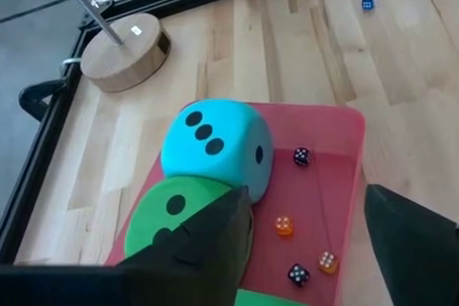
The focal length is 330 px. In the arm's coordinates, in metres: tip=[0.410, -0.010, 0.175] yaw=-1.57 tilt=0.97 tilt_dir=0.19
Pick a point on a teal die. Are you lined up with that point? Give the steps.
Teal die: pixel (218, 149)
Going straight down, the gripper lands at: (356, 291)
Error right in the picture ≈ -0.094 m
Error up in the picture ≈ 0.099 m
Picture right, in the arm's axes = (cos(yaw), sin(yaw)) = (cos(-1.57), sin(-1.57)) = (0.001, -1.000)
Picture up, in the arm's axes = (-sin(yaw), cos(yaw)) = (1.000, 0.001)
Move = error right * picture right + error up * picture up = -0.094 * (0.001, -1.000) + 0.099 * (1.000, 0.001) = (0.099, 0.094) m
New position = tip + move = (0.410, -0.010) + (0.099, 0.094) = (0.509, 0.084) m
Distance to move = sqrt(0.099^2 + 0.094^2) = 0.137 m
Lined up (within 0.02 m)? 0.137 >= 0.02, so no
